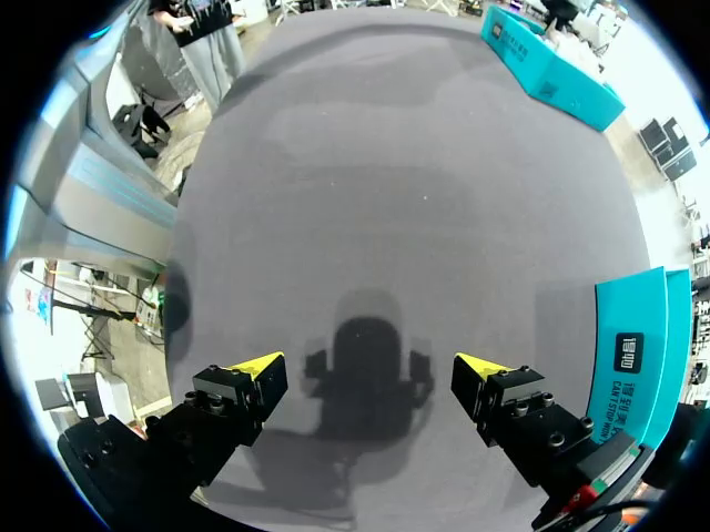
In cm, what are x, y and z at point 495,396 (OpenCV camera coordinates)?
(4.2, 4.2, 6.3)

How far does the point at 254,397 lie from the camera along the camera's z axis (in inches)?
2.81

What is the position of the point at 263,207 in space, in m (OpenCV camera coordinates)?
(-0.131, -0.079, 0.256)

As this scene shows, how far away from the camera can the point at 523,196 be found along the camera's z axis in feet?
0.84

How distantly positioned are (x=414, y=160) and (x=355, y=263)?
151mm

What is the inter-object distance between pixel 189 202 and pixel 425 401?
41.4cm

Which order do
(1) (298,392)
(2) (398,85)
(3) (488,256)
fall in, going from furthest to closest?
(2) (398,85) > (3) (488,256) > (1) (298,392)

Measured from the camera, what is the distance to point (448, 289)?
0.24 meters

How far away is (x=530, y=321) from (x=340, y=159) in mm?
310

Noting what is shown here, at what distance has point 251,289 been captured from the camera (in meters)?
0.24

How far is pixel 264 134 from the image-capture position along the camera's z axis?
0.28 meters

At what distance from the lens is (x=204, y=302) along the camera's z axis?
23.6 centimetres

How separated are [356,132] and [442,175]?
12.9 centimetres

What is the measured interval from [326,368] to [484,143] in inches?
14.18

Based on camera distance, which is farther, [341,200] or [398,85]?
[398,85]

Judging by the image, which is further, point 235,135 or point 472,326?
point 235,135

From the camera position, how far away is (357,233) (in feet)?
0.82

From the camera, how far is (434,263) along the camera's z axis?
24.3 centimetres

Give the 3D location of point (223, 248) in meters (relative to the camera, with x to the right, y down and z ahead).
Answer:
(-0.183, -0.030, 0.248)

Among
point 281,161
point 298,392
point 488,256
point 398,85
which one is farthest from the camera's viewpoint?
point 398,85

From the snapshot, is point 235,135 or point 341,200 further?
point 235,135

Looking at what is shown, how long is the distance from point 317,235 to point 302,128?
0.17 meters

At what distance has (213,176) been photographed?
26.8 cm
